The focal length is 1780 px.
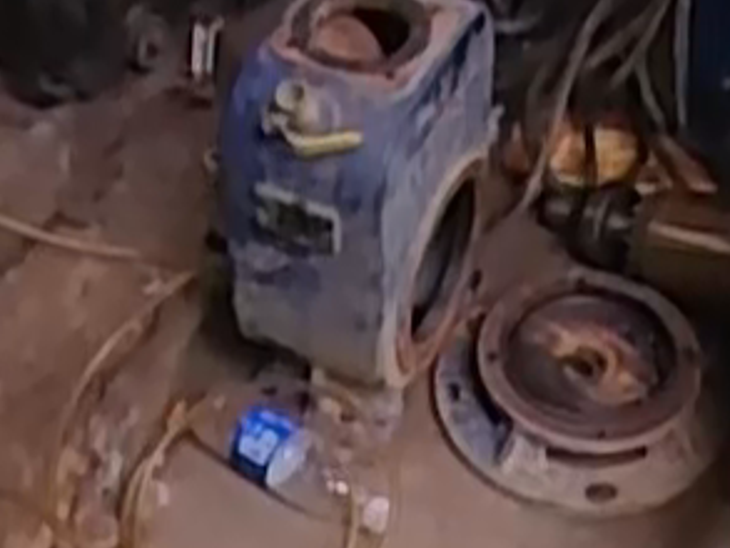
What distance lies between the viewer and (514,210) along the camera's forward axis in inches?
72.59

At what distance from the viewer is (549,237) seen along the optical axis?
1.799m

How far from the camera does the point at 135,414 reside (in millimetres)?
1671

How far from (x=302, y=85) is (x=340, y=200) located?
0.094m

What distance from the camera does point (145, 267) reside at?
1.766 metres

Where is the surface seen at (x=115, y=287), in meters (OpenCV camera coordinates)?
(-0.238, 0.014, 1.737)

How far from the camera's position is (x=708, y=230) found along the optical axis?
1.691 metres

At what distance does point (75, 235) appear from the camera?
1792 millimetres

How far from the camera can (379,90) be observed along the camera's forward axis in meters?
1.406

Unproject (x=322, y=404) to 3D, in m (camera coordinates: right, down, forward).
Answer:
(-0.038, 0.120, 1.634)

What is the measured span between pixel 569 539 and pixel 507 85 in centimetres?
56.6

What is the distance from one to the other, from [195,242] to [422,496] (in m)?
0.403

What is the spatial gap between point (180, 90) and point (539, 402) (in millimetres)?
595

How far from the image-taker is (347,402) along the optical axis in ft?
5.379

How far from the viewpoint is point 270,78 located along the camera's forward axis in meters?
1.436

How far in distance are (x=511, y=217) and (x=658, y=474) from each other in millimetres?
346

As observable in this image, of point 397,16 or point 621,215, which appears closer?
point 397,16

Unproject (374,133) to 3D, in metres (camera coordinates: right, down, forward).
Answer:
(0.009, -0.109, 1.395)

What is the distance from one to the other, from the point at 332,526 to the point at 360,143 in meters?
0.398

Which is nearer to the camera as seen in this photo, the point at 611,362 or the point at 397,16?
the point at 397,16
